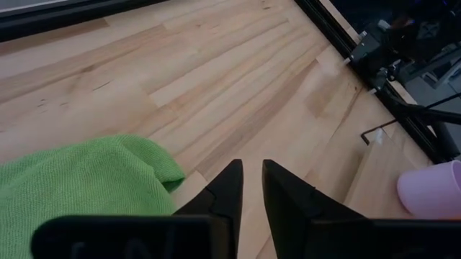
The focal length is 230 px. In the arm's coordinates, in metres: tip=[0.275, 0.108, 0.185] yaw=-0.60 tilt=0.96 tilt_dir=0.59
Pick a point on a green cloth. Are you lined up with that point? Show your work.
Green cloth: at (109, 175)
Where the gripper would land if it went straight down: (159, 226)
Gap right in the picture ≈ -0.062 m
Gap up in the picture ≈ 0.034 m
Picture right, in the arm's axes = (cos(yaw), sin(yaw)) = (cos(-0.60), sin(-0.60)) = (0.825, -0.565)
Picture up, in the arm's axes = (-sin(yaw), cos(yaw)) = (0.565, 0.825)
Move = gap right × picture right + gap up × picture up = -0.062 × (0.825, -0.565) + 0.034 × (0.565, 0.825) = (-0.032, 0.063) m
Goal = tip + move = (0.275, 0.108) + (-0.032, 0.063) = (0.243, 0.171) m
Distance to move = √((-0.032)² + 0.063²) = 0.071 m
Lined up (within 0.02 m)? 0.071 ≥ 0.02, so no
